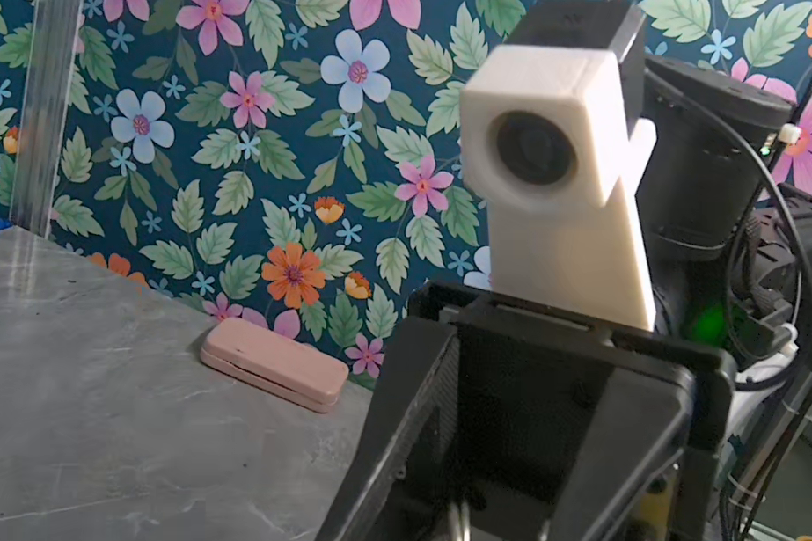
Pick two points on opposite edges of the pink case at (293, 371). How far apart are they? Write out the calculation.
Real size: about 16.6 cm
Edge pixels: (207, 335), (342, 392)
Size in the image = sqrt((342 - 207)^2 + (392 - 335)^2) = 147 px
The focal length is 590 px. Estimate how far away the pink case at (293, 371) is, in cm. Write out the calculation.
Depth = focal length * real size / size in the image = 590 * 16.6 / 147 = 66.6 cm
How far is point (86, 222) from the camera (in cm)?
82.8
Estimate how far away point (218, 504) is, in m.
0.526
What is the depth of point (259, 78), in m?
0.738
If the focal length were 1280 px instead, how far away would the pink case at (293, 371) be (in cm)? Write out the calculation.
Depth = focal length * real size / size in the image = 1280 * 16.6 / 147 = 144.5 cm
